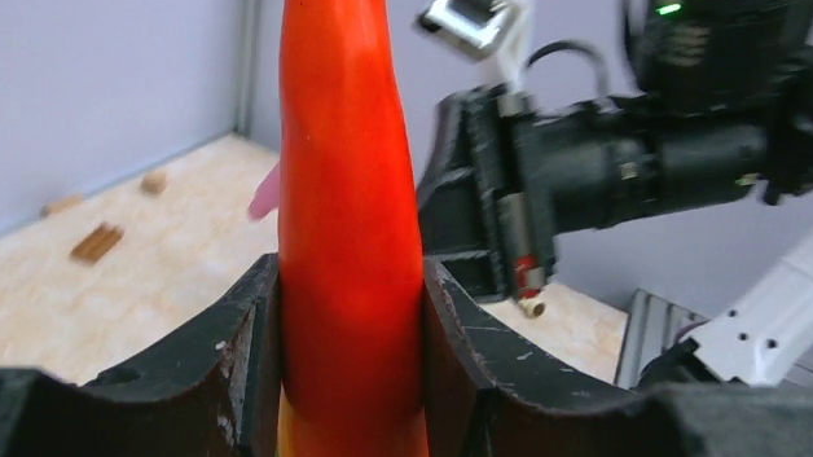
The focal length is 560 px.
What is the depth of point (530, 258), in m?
0.26
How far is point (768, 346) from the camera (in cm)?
44.8
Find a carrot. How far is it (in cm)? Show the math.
Location: (355, 455)
Edges: (279, 202), (415, 201)
Size in pixels = sqrt((415 - 279)^2 + (202 - 201)^2) = 136 px
Real size ≈ 2.8 cm
Depth = focal length * real size / size in pixels = 560 * 2.8 / 136 = 11.5 cm
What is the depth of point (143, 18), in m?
0.77
